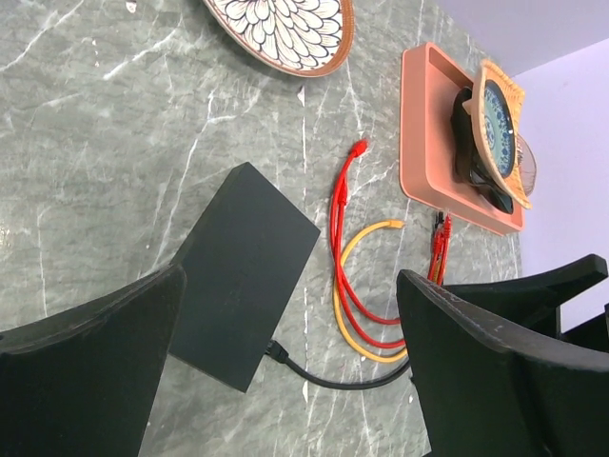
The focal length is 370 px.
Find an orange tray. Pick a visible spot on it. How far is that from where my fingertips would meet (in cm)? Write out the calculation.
Where the fingertips would meet: pixel (288, 275), depth: about 14.9 cm
Orange tray: pixel (432, 78), depth: about 56.5 cm
Ahead = object depth - fingertip depth = 56.5 - 14.9 = 41.6 cm
Right of the fingertips: about 20.3 cm
Down from the fingertips: about -25.0 cm
Straight-line distance = sqrt(ahead^2 + right^2 + down^2) = sqrt(41.6^2 + 20.3^2 + (-25.0)^2) = 52.6 cm
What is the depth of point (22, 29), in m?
0.240
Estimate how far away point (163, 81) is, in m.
0.299
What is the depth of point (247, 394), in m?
0.315
